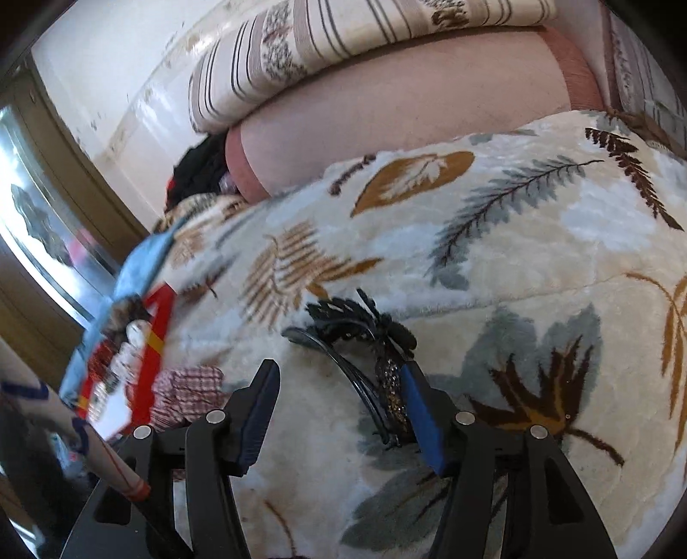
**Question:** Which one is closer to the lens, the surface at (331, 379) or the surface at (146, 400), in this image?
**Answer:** the surface at (331, 379)

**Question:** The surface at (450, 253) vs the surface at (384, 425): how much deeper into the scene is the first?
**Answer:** 6.4cm

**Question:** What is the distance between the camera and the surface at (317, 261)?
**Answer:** 23.9cm

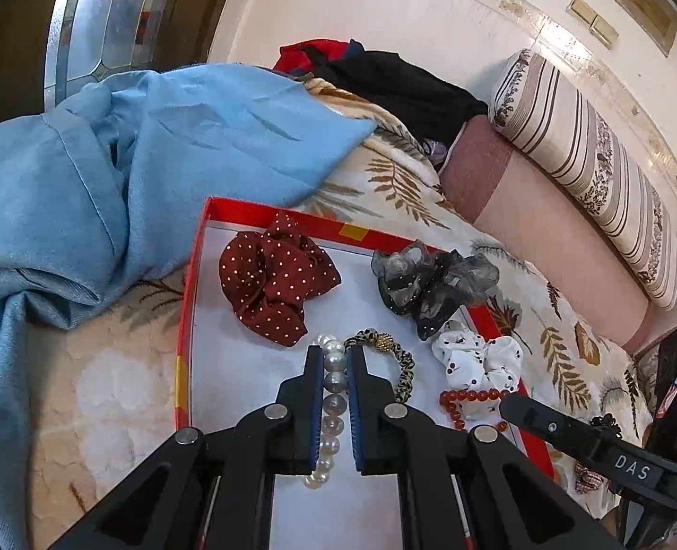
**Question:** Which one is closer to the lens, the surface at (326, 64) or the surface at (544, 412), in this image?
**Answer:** the surface at (544, 412)

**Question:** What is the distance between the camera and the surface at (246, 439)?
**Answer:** 6.6cm

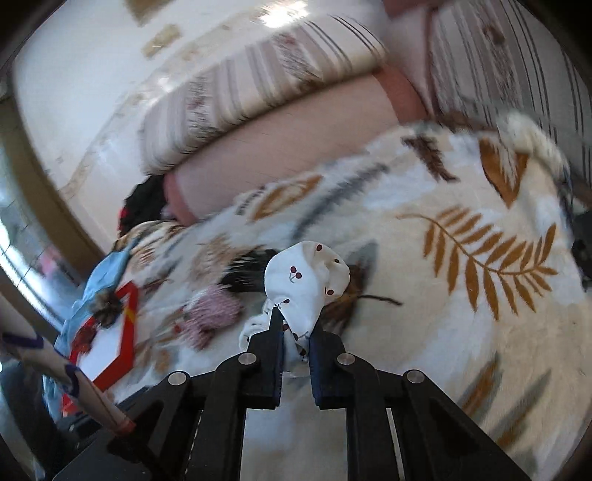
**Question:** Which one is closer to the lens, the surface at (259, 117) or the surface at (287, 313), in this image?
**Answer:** the surface at (287, 313)

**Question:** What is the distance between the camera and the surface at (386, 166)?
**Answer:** 34.1cm

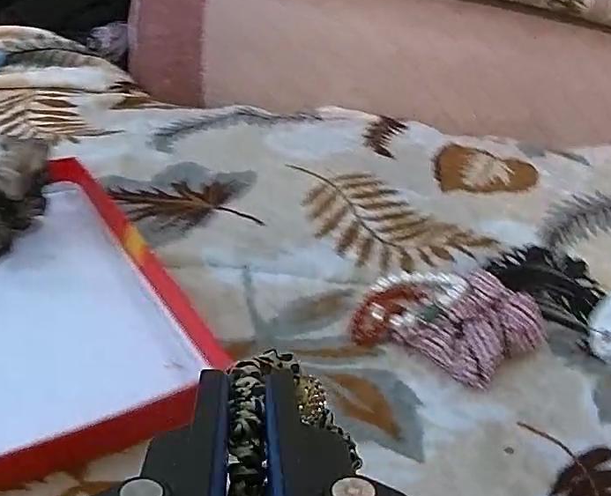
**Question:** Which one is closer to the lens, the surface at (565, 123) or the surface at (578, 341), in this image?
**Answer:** the surface at (578, 341)

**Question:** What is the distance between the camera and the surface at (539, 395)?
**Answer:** 30.3cm

